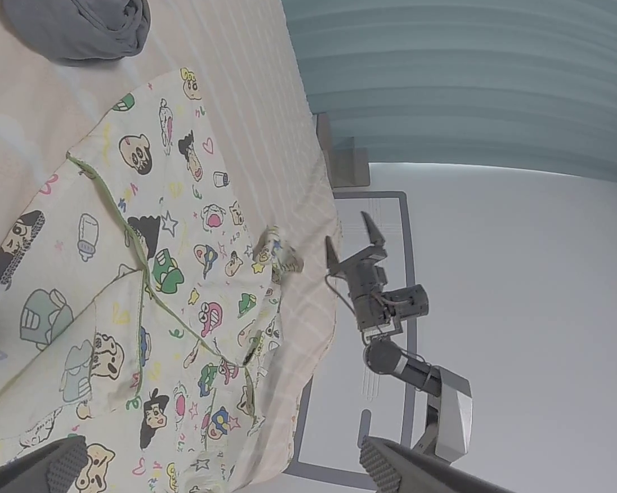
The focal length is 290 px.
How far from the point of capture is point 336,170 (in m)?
1.81

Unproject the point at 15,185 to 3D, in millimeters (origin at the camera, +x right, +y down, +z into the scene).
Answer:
(-177, -49, 123)

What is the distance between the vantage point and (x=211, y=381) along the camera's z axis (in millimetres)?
363

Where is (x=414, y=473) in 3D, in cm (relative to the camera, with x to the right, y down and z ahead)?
(3.3, 5.8, 6.5)

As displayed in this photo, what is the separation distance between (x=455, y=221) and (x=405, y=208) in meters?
0.28

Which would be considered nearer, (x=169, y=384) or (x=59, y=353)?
(x=59, y=353)

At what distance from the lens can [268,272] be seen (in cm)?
58.5

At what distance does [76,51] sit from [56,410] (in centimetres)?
26.6

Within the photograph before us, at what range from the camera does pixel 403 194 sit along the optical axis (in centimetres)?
171.1

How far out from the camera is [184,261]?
310 mm

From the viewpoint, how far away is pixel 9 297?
113mm

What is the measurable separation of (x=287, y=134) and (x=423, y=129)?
1.19 meters

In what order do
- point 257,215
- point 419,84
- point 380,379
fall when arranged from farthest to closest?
point 419,84, point 380,379, point 257,215

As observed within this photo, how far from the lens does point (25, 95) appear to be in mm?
128

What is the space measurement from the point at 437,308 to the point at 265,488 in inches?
41.24

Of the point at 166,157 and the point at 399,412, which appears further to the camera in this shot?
the point at 399,412

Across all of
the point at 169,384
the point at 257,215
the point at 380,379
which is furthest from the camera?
the point at 380,379

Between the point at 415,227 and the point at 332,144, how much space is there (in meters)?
0.73

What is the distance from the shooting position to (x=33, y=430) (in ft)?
0.35

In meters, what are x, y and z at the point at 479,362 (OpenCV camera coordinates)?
(0.748, 0.446, 1.136)

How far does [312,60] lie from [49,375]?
1687 millimetres

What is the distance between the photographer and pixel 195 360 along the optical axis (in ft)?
1.06

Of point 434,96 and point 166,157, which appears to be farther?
point 434,96
